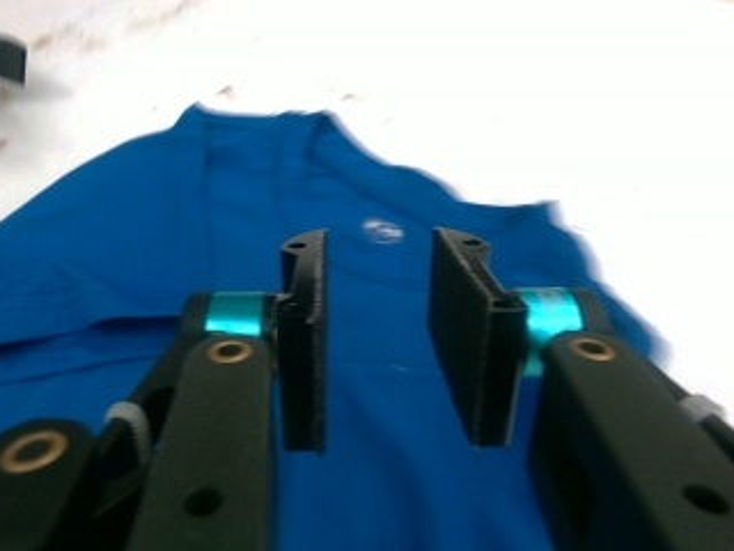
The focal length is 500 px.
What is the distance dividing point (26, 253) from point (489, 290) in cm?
22.2

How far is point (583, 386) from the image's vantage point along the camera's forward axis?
0.065 m

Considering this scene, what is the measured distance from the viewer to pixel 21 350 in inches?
7.58

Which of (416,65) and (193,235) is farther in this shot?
(416,65)

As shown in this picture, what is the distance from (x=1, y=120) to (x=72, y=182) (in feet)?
0.349

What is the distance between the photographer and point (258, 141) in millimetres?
255

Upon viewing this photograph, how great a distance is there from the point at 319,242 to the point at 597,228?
0.162m

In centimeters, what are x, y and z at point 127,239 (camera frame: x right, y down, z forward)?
(-11.2, -1.6, 22.4)

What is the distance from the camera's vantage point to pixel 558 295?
0.285 feet

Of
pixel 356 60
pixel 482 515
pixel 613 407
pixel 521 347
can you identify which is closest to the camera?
pixel 613 407

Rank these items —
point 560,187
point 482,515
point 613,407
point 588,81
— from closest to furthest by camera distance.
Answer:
point 613,407 < point 482,515 < point 560,187 < point 588,81

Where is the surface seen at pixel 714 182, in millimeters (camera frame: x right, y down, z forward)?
(157, -42, 237)

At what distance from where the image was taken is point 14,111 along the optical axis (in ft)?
0.966

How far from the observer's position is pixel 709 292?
0.203 m

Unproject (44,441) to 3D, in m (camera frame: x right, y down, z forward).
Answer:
(-0.037, 0.019, 0.054)

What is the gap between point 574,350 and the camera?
0.072 m

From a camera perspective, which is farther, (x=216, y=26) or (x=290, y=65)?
(x=216, y=26)

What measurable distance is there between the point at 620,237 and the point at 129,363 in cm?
20.9

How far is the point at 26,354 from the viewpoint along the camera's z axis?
19.2 cm

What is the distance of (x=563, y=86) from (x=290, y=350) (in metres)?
0.264

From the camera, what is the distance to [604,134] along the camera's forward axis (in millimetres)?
259

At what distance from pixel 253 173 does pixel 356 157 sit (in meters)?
0.052
